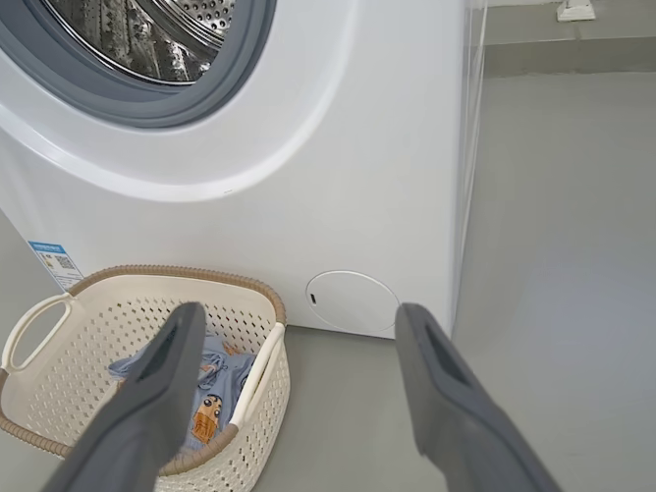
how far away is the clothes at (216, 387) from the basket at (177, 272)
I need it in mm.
About 144 millimetres
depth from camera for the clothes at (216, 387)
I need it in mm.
About 461 millimetres
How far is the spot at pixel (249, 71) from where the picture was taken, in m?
About 0.393 metres
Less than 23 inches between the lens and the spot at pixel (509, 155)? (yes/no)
No
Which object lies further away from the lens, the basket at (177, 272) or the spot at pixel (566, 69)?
The spot at pixel (566, 69)
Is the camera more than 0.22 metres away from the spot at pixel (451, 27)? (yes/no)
Yes
